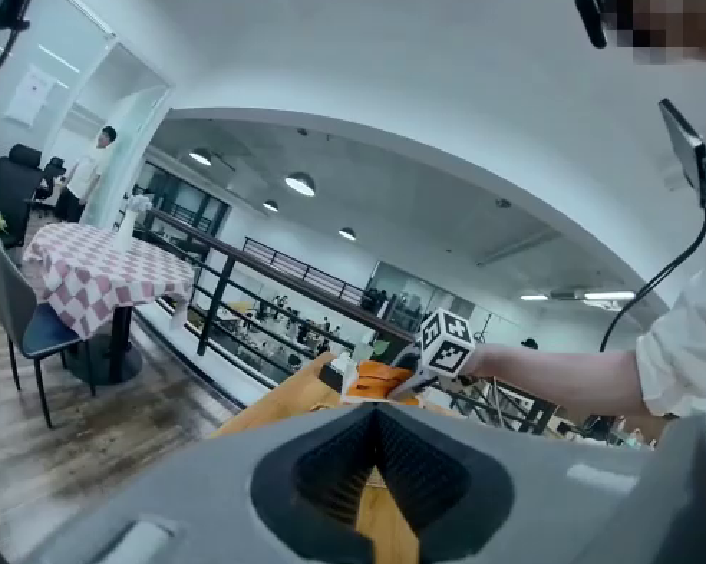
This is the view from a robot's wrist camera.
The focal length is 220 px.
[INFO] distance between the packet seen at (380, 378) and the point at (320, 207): 675 centimeters
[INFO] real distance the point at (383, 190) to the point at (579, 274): 471 centimeters
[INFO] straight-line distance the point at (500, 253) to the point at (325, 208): 507 centimeters
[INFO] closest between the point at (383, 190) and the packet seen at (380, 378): the packet seen at (380, 378)
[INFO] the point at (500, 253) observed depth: 451 centimeters
